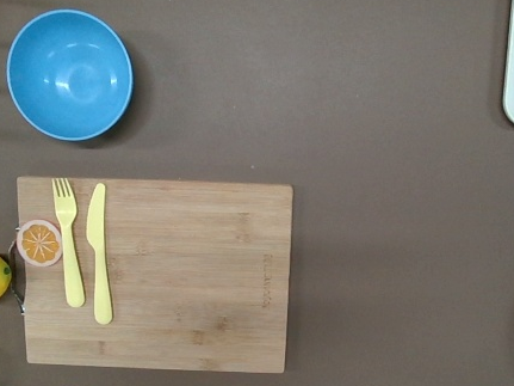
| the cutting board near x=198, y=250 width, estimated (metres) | 0.32 |
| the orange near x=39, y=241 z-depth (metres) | 0.55 |
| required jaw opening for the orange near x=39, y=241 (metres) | 0.05 |
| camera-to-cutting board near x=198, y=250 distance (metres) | 0.56 |
